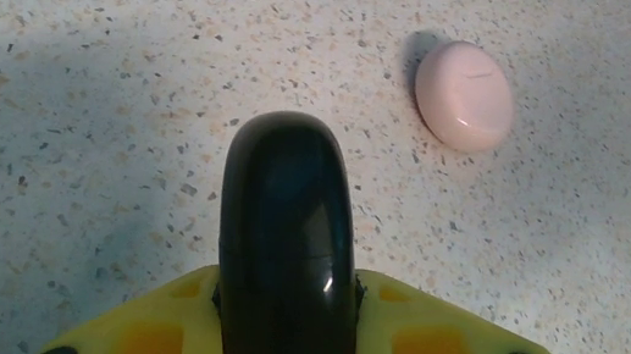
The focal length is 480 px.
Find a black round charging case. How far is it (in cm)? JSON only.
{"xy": [287, 253], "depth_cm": 6.6}
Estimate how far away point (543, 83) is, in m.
0.266
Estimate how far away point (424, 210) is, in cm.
18.9
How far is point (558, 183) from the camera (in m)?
0.241
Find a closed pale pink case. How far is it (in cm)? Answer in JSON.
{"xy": [463, 94], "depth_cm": 19.3}
